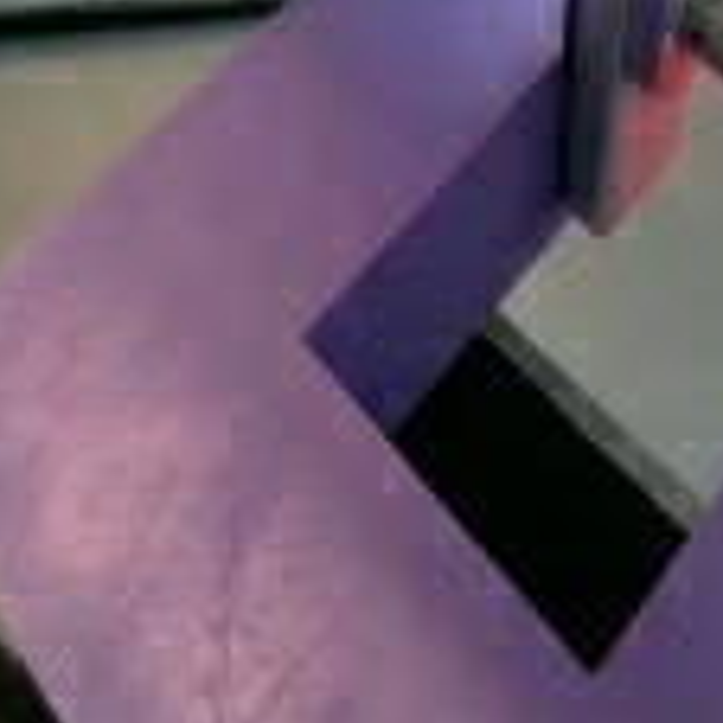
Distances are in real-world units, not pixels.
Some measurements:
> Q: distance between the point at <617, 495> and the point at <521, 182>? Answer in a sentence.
A string stretched from the point at <617, 495> to the point at <521, 182> would measure 3.4 centimetres.
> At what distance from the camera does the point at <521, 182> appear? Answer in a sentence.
From where the picture was taken, the point at <521, 182> is about 12.8 centimetres away.
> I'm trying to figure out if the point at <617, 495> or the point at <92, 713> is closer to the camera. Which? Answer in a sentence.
When the point at <617, 495> and the point at <92, 713> are compared by distance to the camera, the closer is the point at <92, 713>.
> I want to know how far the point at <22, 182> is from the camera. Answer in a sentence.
Relative to the camera, the point at <22, 182> sits at a depth of 22.8 centimetres.
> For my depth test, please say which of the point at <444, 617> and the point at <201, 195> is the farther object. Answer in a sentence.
Comparing the point at <201, 195> and the point at <444, 617>, the more distant object is the point at <201, 195>.
